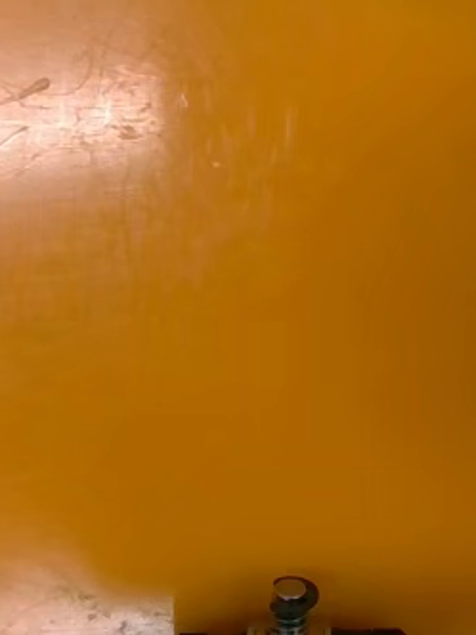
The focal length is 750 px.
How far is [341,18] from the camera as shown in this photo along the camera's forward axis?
8.0 centimetres

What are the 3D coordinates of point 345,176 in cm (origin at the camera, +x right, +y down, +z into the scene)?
(1.2, -1.6, 8.4)

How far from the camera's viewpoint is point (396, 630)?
0.10m

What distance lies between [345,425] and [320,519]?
0.01 m

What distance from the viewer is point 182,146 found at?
86mm

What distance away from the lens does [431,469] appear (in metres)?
0.09

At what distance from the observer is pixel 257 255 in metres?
0.09

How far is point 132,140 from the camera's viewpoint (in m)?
0.09

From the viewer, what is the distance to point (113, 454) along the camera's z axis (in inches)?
3.79

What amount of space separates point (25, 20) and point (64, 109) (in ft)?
0.03

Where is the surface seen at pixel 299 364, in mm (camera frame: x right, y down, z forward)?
(7, 6, 90)

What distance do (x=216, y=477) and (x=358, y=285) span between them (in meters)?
0.03

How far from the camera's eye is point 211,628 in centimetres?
10.1

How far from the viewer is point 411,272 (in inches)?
3.39

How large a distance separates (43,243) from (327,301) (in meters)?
0.03

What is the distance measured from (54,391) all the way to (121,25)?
44 mm

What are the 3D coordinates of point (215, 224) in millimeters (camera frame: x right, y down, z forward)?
(-3, -11, 88)
